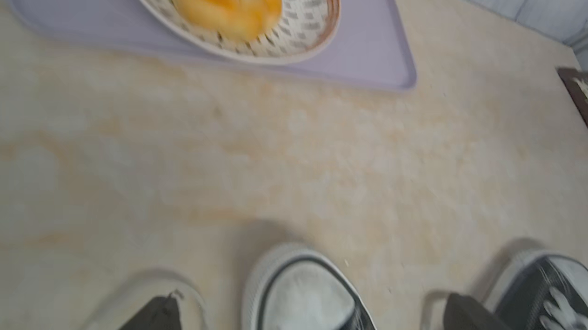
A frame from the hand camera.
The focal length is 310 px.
The gripper is lined up with the toe cap near 304,310 once it moves one millimetre to the right and ninety-six millimetres down.
From where the picture was taken, the toe cap near 304,310 is about one hundred ninety-six millimetres away.
